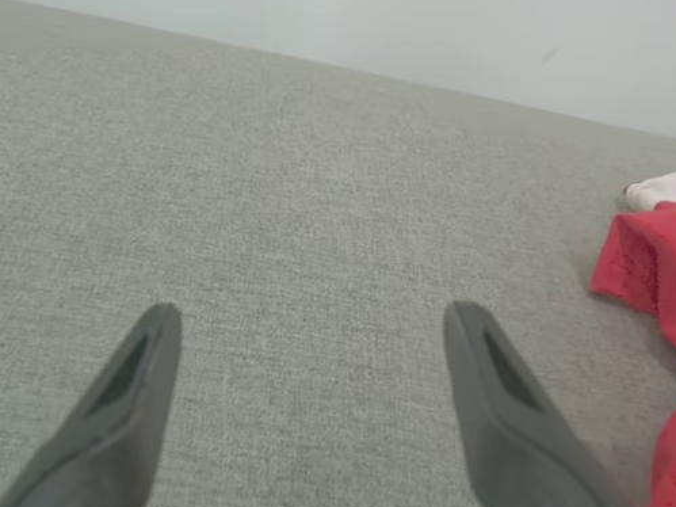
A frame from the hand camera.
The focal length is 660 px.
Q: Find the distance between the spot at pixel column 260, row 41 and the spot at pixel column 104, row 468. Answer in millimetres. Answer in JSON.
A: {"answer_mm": 583}
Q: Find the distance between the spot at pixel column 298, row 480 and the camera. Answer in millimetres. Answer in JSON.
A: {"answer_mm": 175}
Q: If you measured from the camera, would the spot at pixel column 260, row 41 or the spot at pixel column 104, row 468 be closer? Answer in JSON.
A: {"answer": "spot at pixel column 104, row 468"}
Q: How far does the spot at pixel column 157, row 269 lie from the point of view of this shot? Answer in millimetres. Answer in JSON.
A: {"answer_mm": 222}
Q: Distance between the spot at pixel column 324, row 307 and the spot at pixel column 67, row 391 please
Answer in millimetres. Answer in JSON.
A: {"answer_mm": 89}
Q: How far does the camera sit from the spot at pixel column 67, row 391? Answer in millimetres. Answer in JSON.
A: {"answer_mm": 178}
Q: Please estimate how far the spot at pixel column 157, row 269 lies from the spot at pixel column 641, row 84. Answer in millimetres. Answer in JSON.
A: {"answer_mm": 588}
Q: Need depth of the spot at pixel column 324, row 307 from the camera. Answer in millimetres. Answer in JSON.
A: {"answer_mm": 227}
